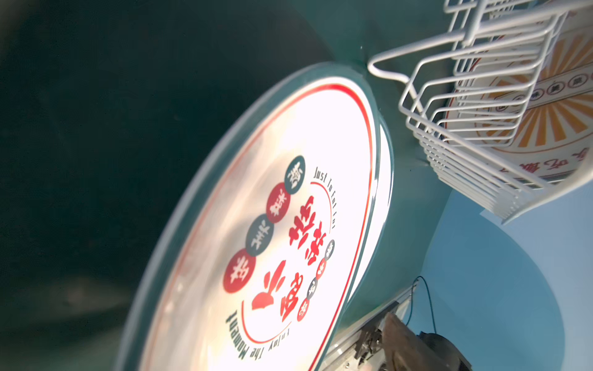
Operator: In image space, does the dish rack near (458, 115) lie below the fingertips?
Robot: no
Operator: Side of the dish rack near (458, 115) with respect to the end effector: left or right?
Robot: right
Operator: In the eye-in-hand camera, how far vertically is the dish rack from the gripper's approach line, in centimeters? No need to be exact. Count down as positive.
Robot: -7
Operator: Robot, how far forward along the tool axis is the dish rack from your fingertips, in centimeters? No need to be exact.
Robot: 23
